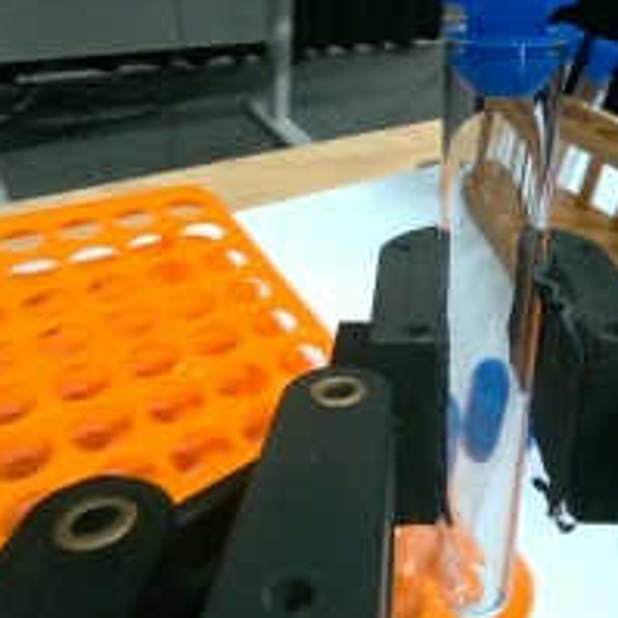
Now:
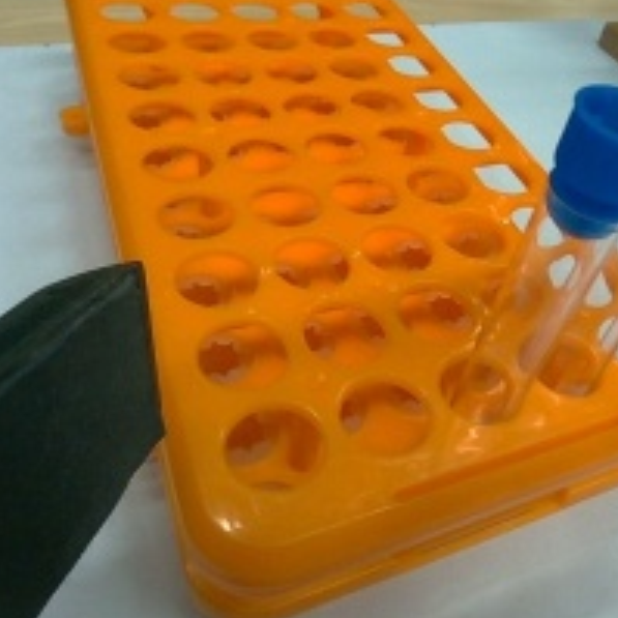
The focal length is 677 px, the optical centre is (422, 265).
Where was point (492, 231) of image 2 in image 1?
hidden
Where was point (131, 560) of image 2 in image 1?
out of view
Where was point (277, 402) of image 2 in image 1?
out of view
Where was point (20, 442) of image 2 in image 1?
on the gripper
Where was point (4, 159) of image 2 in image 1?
out of view
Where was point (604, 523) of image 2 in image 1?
out of view
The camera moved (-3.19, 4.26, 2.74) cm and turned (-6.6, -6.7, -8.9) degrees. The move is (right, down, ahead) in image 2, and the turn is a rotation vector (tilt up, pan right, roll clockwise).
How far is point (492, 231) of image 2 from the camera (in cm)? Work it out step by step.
In image 1: hidden, so can't triangulate
Depth by eye ≈ 18.6 cm
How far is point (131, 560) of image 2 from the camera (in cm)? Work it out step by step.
In image 1: out of view, so can't triangulate
Depth by eye ≈ 15.2 cm
